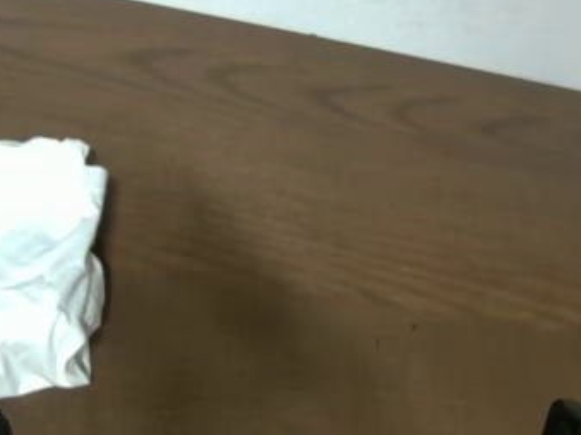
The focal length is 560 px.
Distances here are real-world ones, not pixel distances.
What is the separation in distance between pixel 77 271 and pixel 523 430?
36.1 cm

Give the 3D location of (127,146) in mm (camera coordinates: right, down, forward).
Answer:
(-153, -66, 517)

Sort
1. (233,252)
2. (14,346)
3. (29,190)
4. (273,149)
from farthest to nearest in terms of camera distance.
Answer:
(273,149), (233,252), (29,190), (14,346)

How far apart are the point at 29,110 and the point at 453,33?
0.48 m

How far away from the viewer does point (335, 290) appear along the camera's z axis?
1.569ft

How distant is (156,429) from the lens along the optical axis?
380mm

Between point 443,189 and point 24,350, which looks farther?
point 443,189

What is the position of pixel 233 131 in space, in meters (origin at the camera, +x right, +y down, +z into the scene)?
(-0.057, -0.086, 0.559)

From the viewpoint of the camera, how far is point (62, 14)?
60.1 centimetres

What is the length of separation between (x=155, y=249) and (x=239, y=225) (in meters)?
0.08

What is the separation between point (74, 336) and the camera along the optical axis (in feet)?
1.15

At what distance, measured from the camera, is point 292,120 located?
585 millimetres

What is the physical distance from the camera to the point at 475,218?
56.4 cm

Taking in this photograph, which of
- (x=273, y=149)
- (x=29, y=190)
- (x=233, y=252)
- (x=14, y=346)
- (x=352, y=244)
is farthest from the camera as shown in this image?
(x=273, y=149)

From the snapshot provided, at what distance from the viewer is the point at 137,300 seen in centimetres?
43.1

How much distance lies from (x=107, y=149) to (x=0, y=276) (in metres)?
0.18

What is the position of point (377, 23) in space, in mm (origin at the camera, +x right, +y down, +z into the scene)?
(101, -227, 664)

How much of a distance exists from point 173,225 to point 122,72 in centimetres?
19.5

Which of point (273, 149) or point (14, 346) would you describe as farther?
point (273, 149)

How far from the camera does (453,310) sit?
493 millimetres

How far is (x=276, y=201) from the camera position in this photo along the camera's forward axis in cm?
51.9

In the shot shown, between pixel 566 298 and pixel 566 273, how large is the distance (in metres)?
0.03

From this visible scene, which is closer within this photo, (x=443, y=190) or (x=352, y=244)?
(x=352, y=244)
